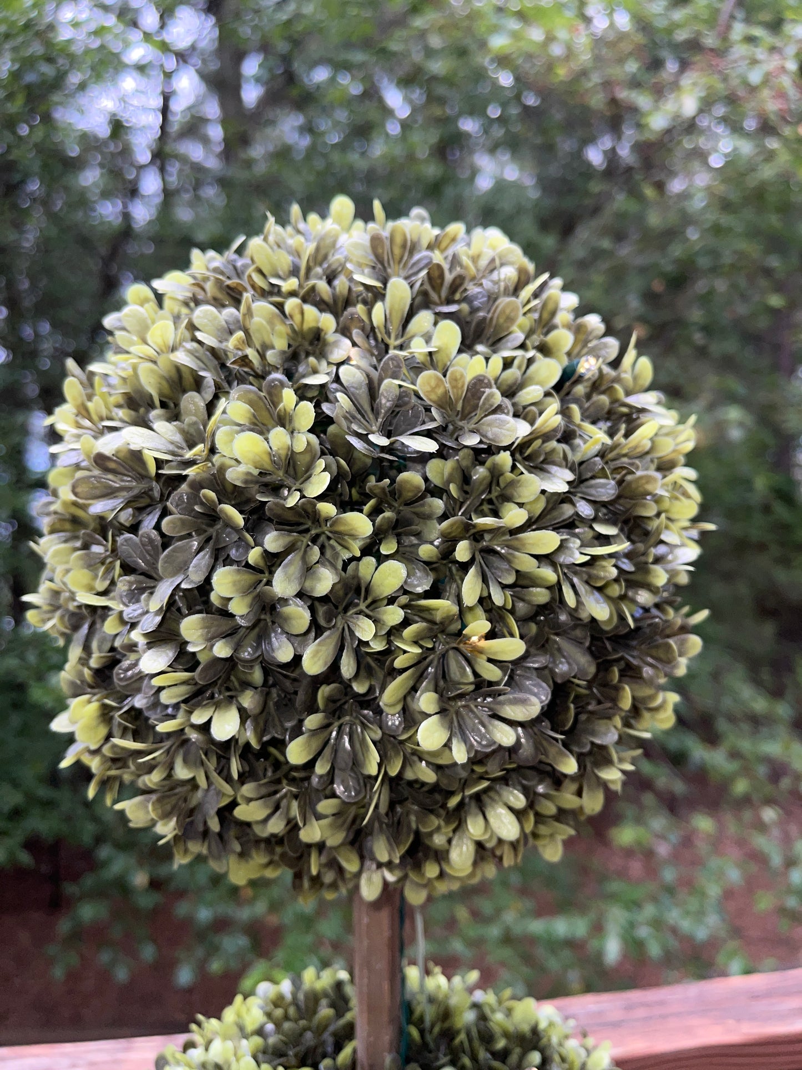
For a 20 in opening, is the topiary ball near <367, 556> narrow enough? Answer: yes
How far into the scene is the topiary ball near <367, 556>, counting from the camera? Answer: Looks like 14.6 in.
